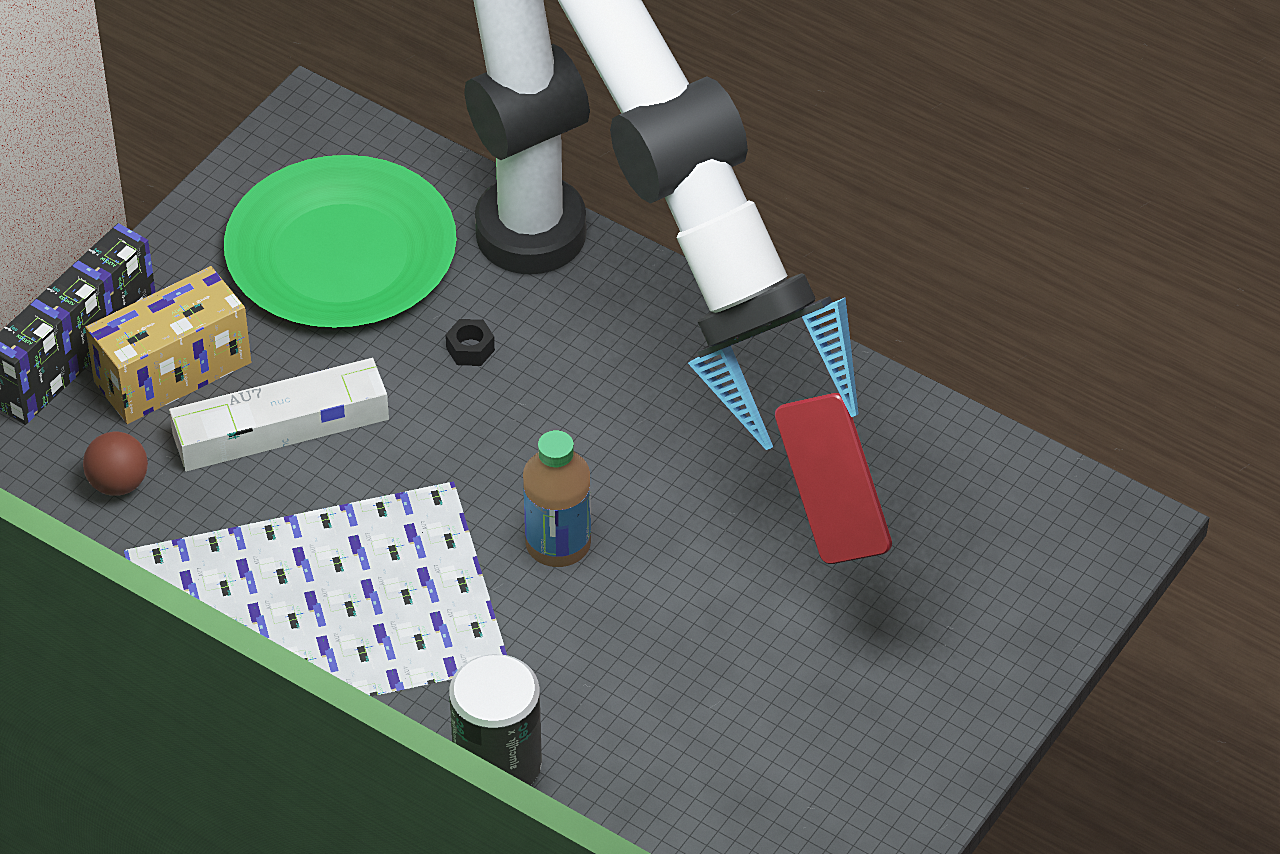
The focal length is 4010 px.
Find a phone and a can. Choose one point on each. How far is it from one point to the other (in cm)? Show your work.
Phone: at (833, 479), depth ≈ 333.2 cm
Can: at (498, 714), depth ≈ 326.3 cm
Difference across the image ≈ 33.6 cm
Depth difference = 333.2 - 326.3 = 6.9 cm
Total distance = sqrt(difference across the image^2 + depth difference^2) = sqrt(33.6^2 + 6.9^2) = 34.3 cm
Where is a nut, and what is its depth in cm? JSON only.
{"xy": [470, 333], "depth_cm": 365.8}
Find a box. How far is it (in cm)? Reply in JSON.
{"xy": [63, 318], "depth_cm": 356.8}
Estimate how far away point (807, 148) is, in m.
4.72
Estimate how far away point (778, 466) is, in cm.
357.0
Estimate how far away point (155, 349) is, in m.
3.55
